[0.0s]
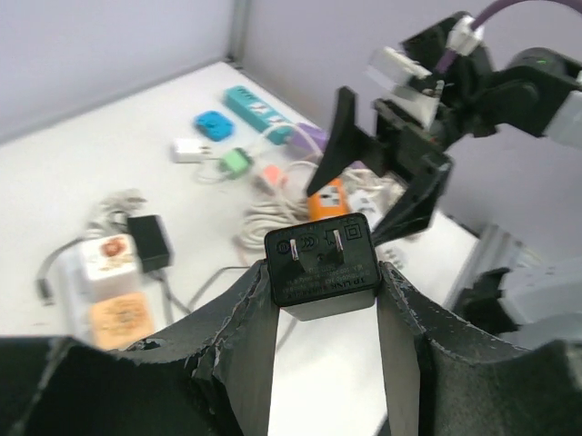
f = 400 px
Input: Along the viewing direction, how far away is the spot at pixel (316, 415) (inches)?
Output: 20.0 in
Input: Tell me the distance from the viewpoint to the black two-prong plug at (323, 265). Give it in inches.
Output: 5.0 in
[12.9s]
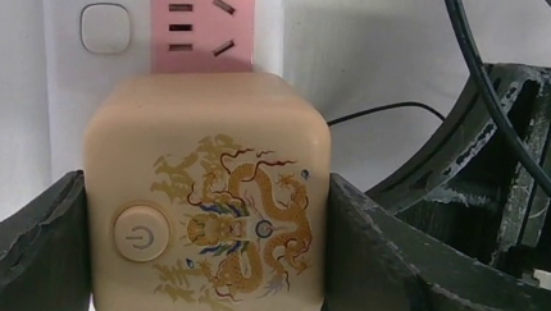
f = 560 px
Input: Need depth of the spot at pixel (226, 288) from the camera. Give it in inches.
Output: 4.9 in
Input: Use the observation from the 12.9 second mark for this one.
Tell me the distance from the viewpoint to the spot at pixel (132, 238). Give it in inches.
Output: 4.6 in
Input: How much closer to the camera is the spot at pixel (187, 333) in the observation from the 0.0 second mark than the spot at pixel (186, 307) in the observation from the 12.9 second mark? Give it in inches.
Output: 1.6 in
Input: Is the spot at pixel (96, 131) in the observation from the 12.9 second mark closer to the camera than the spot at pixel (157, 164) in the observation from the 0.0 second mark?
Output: Yep
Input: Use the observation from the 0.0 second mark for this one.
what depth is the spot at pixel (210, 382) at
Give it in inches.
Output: 2.6 in
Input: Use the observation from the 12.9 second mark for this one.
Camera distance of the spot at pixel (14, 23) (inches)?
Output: 7.0 in
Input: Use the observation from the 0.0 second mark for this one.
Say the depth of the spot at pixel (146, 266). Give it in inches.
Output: 21.6 in
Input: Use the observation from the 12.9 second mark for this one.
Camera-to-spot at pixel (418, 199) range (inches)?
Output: 6.6 in
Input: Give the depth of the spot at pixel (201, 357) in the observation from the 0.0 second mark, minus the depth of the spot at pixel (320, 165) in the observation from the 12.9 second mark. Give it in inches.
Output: -2.3 in
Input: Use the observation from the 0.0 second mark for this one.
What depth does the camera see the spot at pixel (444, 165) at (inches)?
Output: 12.9 in
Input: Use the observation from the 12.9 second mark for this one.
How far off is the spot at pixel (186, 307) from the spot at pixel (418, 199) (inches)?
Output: 3.1 in
